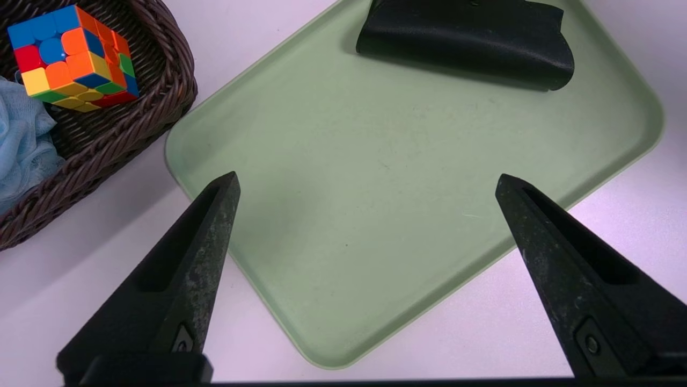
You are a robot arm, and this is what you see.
Work out how far the spot at pixel x=586, y=56 is from the multicoloured puzzle cube at x=72, y=57. Roughly is fine. Answer in a sentence.
That's roughly 42 cm.
What's the camera depth reading for the multicoloured puzzle cube at x=72, y=57? Roughly is fine. Tell me briefly.
Looks like 25 cm.
Is the spot at pixel x=165, y=306 or the spot at pixel x=48, y=150 the nearer one? Tell me briefly.
Going with the spot at pixel x=165, y=306.
Estimate how far from the lens the spot at pixel x=412, y=220 is. Roughly is fine. Tell me briefly.
Around 31 cm.
How far away does the spot at pixel x=586, y=56 sit from the point where this was shot? Roughly is fine. Tell me briefly.
Roughly 31 cm from the viewpoint.
The spot at pixel x=399, y=252 is how far from the camera? Roughly is fine. Answer in a sentence.
It's about 31 cm away.
